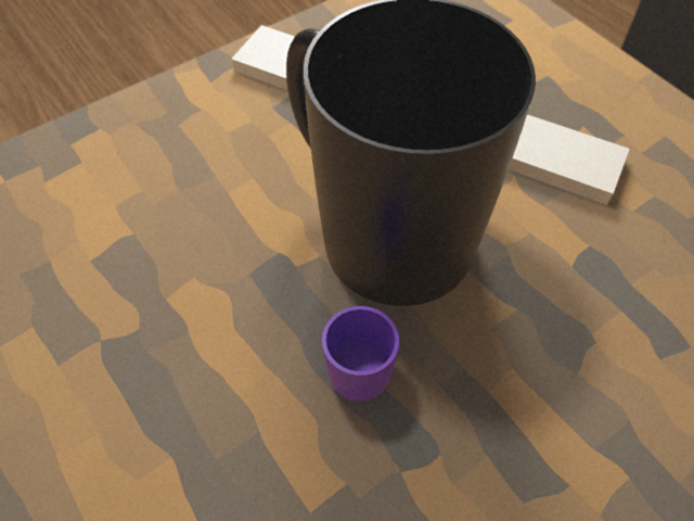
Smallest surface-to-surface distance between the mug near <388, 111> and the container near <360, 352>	19 mm
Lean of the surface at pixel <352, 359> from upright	90°
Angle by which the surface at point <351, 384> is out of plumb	3°
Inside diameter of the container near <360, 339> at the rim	28 mm
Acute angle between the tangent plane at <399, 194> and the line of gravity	2°
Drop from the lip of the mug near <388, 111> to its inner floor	108 mm
